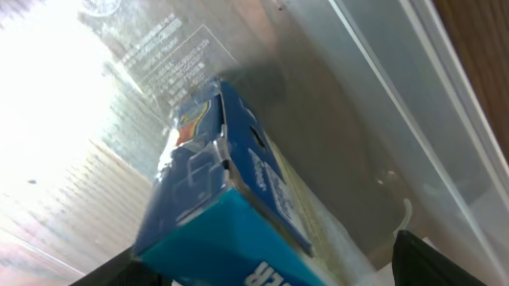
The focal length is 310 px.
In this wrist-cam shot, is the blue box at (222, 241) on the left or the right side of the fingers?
left
